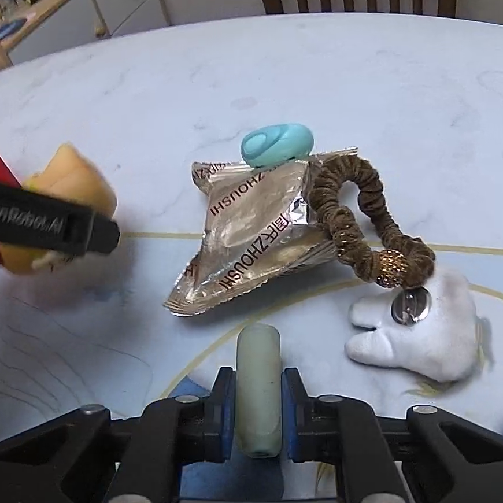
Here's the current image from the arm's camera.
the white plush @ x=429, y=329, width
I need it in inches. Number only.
1.5
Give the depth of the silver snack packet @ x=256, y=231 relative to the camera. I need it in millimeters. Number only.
194
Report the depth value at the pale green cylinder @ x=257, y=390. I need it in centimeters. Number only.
12.6
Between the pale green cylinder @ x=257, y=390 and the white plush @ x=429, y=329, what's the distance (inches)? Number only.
3.1
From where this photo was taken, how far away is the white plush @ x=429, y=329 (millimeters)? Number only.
159
